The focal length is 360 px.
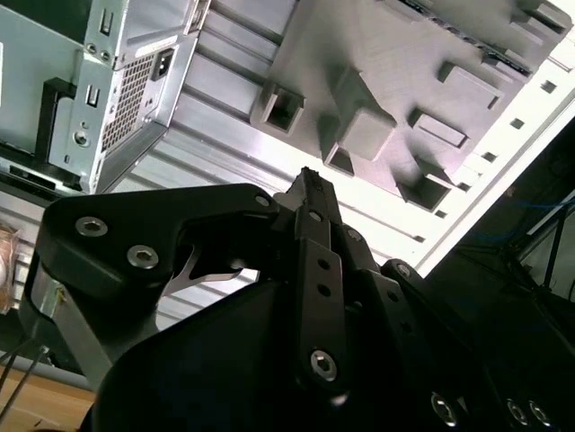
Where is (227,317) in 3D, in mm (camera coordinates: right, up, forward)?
(-12, -22, 76)

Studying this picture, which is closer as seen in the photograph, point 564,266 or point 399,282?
point 399,282

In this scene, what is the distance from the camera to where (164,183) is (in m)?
0.400

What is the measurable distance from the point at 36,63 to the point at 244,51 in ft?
0.598

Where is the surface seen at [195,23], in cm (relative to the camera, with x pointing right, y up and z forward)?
(-7.3, 15.2, 28.5)

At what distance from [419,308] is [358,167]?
0.278 metres

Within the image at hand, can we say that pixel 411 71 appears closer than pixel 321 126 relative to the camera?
Yes

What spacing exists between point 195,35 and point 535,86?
31.7cm

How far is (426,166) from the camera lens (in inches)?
13.82

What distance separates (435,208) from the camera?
352mm

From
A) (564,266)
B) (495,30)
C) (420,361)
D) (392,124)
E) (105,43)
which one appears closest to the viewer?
(420,361)

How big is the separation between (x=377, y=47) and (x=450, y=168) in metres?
0.148

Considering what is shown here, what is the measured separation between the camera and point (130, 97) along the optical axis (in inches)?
10.15

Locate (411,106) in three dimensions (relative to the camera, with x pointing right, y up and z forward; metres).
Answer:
(0.120, 0.101, 0.338)

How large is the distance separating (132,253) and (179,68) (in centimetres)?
29.2

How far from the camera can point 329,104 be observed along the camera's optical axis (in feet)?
1.119

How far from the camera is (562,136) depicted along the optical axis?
1.143 m

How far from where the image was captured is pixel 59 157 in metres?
0.202

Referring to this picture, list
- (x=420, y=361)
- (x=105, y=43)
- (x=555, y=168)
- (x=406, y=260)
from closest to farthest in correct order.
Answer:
(x=420, y=361) → (x=105, y=43) → (x=406, y=260) → (x=555, y=168)

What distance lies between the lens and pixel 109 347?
69 mm

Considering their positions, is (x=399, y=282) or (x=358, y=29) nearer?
(x=399, y=282)

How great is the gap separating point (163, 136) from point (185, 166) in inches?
1.74

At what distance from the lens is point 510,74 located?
302 mm
